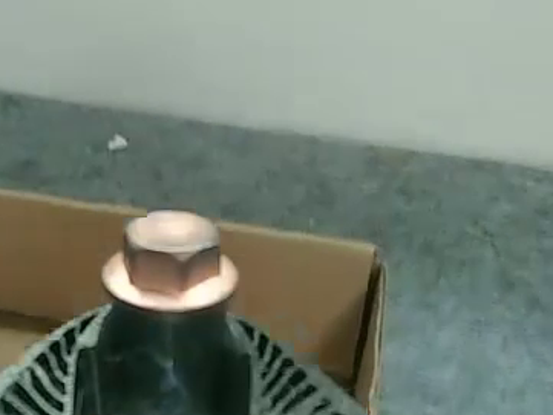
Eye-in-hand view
How much more remote from the camera is the surface at (3, 32) than the box at (51, 247)? (in cm)
Answer:
12.3 cm
Straight-line distance, the surface at (58, 46) to the box at (51, 247)? (in cm)
Answer:
16.4 cm
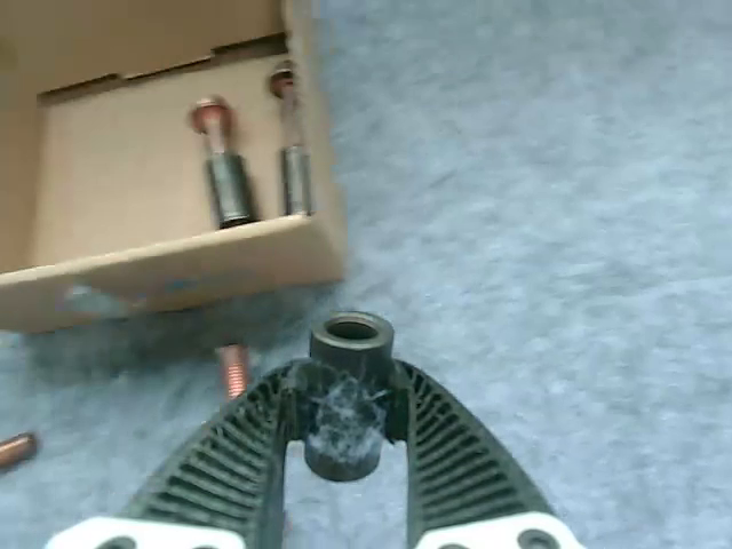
Straight-line distance, the surface at (647, 331) to the surface at (506, 167)? (in cm)
Answer:
8.4 cm
